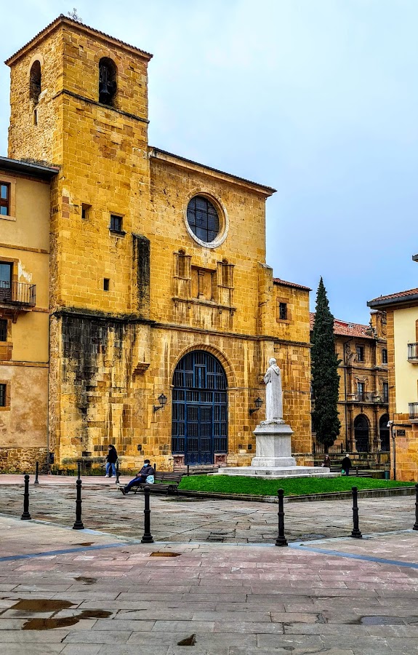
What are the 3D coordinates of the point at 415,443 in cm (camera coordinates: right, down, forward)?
(978, 549, 3394)

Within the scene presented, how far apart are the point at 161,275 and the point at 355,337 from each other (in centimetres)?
3221

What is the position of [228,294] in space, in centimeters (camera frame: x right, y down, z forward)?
(108, -182, 3944)

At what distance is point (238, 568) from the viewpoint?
10.0m

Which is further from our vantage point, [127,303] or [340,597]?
[127,303]

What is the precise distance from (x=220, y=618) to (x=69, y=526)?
25.1ft

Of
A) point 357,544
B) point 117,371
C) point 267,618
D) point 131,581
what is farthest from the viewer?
point 117,371

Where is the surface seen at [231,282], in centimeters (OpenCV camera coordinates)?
(125, -247, 3959)

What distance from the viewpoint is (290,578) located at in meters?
9.35

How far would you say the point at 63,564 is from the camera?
10180 mm

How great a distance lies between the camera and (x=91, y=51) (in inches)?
1375

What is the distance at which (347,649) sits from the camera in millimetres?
6332

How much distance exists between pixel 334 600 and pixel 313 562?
2.43 m

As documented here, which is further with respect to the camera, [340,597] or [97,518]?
[97,518]

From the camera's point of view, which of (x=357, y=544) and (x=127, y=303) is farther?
(x=127, y=303)

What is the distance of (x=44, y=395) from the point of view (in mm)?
31672

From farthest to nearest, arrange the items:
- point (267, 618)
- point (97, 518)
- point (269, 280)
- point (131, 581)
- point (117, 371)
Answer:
1. point (269, 280)
2. point (117, 371)
3. point (97, 518)
4. point (131, 581)
5. point (267, 618)

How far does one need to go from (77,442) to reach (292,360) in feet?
51.5

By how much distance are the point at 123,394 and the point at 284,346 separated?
1220 cm

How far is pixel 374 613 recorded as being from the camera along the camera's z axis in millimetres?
7582

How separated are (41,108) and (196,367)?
49.3 feet

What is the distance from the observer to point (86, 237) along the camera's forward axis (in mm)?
33125

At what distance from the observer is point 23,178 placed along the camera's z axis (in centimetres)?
3231
